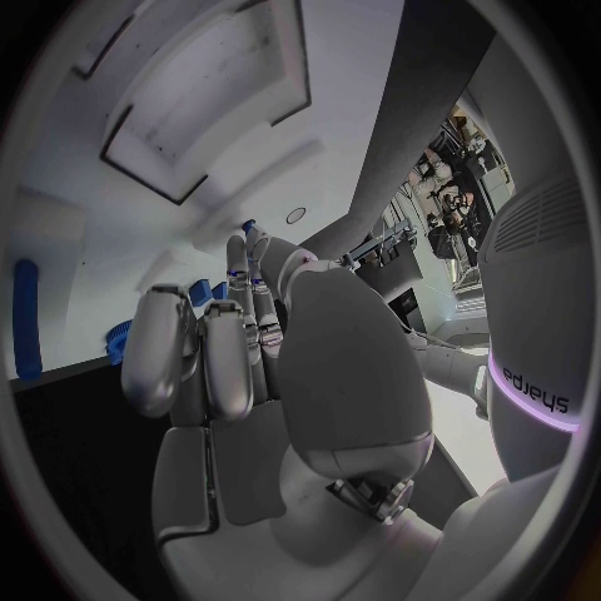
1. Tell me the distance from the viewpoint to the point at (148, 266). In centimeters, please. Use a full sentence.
The distance between the lens and the point at (148, 266) is 10.0 centimeters.
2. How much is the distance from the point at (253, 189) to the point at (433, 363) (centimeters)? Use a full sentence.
The point at (253, 189) and the point at (433, 363) are 54.6 centimeters apart.
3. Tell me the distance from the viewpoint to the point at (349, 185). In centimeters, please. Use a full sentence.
The camera is separated from the point at (349, 185) by 17.6 centimeters.
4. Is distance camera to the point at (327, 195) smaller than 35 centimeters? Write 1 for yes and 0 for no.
1
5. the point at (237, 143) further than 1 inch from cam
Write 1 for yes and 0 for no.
1
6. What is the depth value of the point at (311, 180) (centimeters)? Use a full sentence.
The range from the camera to the point at (311, 180) is 12.7 centimeters.
